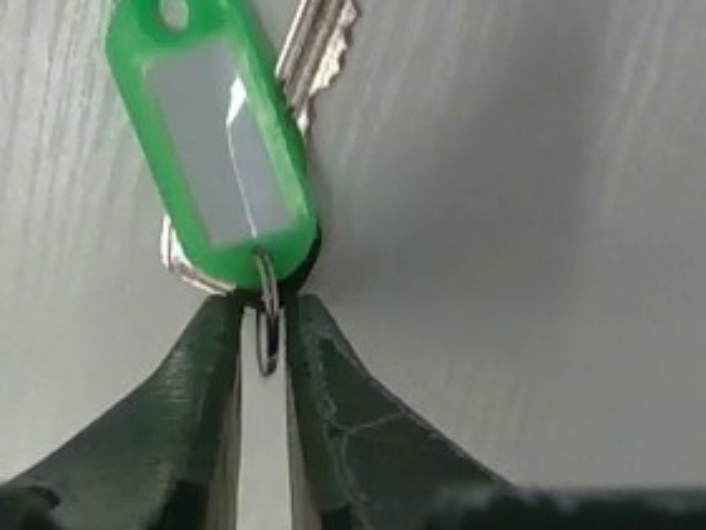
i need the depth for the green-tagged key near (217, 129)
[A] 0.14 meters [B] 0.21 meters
[A]
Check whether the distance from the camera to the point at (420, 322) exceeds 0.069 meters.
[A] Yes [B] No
[A]
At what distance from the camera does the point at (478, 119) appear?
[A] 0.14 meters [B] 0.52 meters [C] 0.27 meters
[A]
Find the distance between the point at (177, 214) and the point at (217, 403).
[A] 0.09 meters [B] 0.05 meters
[B]
